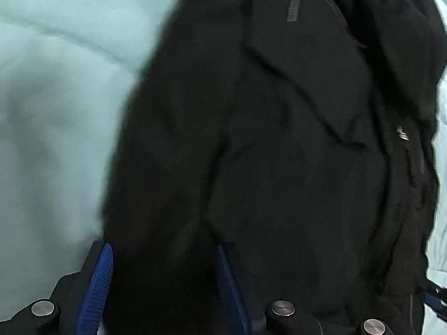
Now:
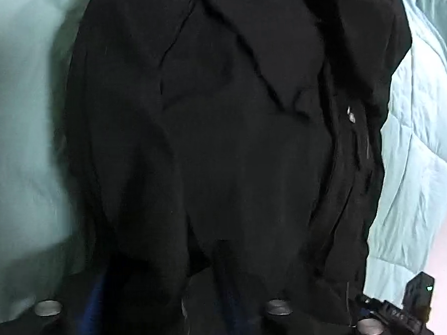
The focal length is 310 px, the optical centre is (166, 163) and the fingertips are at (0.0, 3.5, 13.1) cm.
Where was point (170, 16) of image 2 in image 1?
[228, 75]
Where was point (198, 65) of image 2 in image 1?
[260, 115]
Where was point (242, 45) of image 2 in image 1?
[297, 91]
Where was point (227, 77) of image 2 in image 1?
[287, 122]
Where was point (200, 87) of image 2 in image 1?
[264, 135]
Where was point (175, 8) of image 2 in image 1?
[232, 68]
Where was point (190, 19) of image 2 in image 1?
[247, 75]
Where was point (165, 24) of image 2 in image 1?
[229, 84]
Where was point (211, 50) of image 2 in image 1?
[270, 100]
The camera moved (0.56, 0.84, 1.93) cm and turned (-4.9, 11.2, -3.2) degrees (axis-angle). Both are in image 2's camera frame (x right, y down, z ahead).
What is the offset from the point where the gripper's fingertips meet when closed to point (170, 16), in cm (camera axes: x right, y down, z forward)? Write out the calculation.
Same point in image 1: (228, 75)
Lens distortion: too large to triangulate
Estimated depth: about 11.6 cm
Right of the camera: about 0.1 cm
Down from the camera: about -6.0 cm
From the fingertips = (right, down, depth) - fingertips = (0.1, -6.0, 11.6) - (0.0, 3.5, 13.1) = (0.1, -9.5, -1.5) cm
Between the fingers? no
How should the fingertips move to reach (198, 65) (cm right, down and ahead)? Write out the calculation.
Same point in image 1: (260, 115)
Lens distortion: small
With the camera's turn undone = (260, 115) rotated by (4.9, -11.2, 3.2) degrees = (201, 93)
Parallax in y = 93 - 65 = 28 px
Pixels from centre = 93 - 163 = -70 px
Depth = (focal length * move down - pixels from centre * move ahead) / parallax = (310 * 0.84 - (-70) * 1.93) / 28 = (260.4 - (-135.1)) / 28 = 395.5 / 28 = 14.1 cm
Right of the camera = (x - centre x) * depth / focal length = (198 - 166) * 14.1 / 310 = 1.5 cm
Down from the camera = (y - centre y) * depth / focal length = (65 - 163) * 14.1 / 310 = -4.5 cm
From the fingertips = (right, down, depth) - fingertips = (1.5, -4.5, 14.1) - (0.0, 3.5, 13.1) = (1.5, -8.0, 1.0) cm
Between the fingers? no
